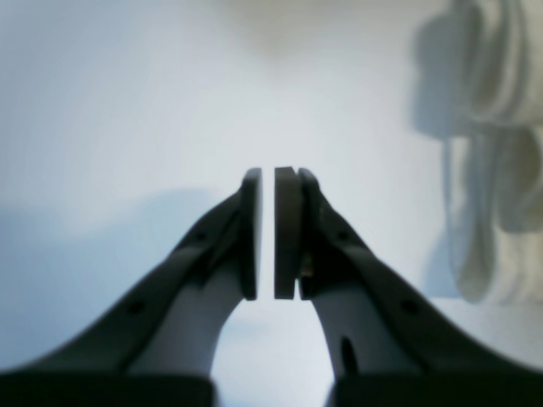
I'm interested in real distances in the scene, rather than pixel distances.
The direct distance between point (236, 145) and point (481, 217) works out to 5 in.
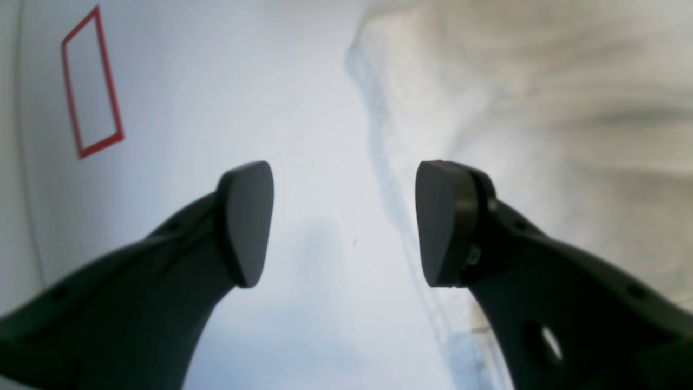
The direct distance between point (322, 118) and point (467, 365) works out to 8 in.
